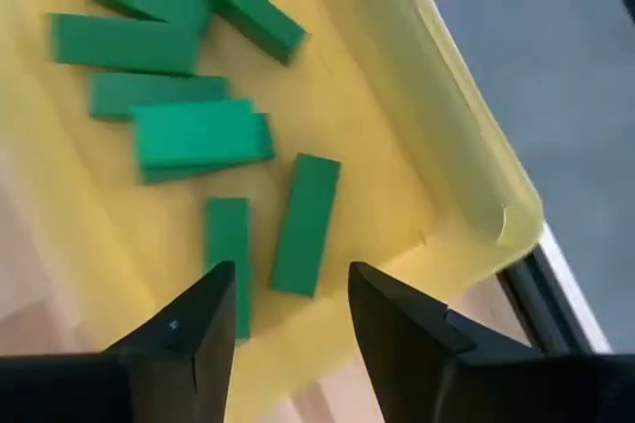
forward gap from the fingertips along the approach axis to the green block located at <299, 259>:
8.1 cm.
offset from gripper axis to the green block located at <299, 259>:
0.6 cm to the right and 3.7 cm down.
